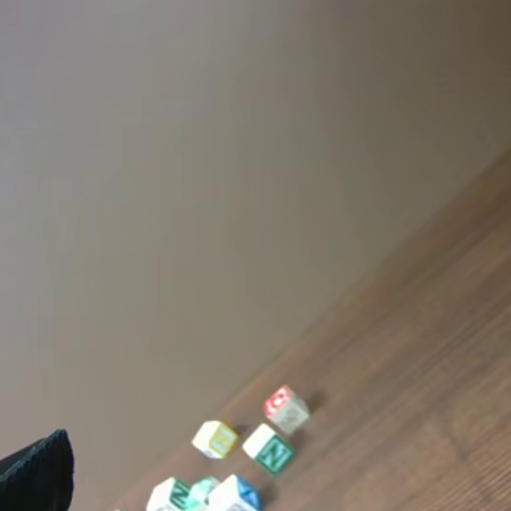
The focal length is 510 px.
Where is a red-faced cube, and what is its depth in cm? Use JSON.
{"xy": [287, 413], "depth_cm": 48.4}
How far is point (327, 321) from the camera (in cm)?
62.4
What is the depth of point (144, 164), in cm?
55.8
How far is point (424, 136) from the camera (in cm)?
60.7
